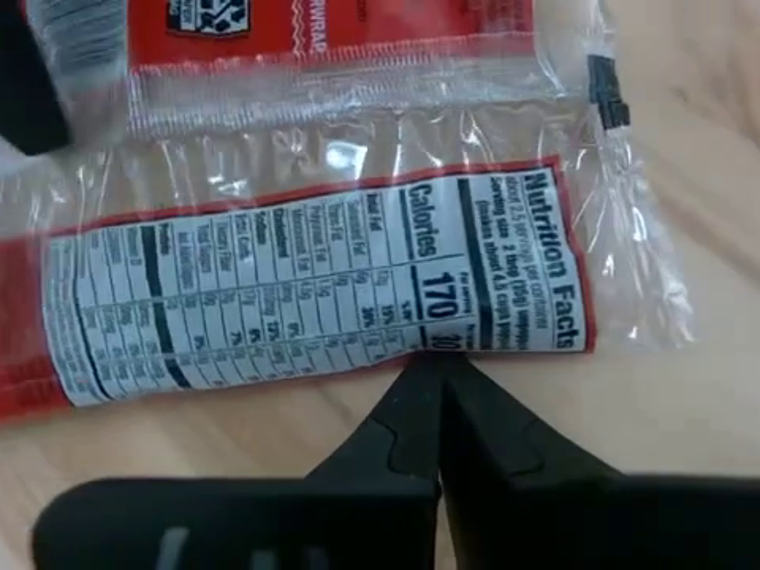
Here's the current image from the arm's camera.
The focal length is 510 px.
With a tolerance of 1 centimeter, is the gripper pointed at the white nutrition label @ (x=333, y=301)?
1. No
2. Yes
=> 1
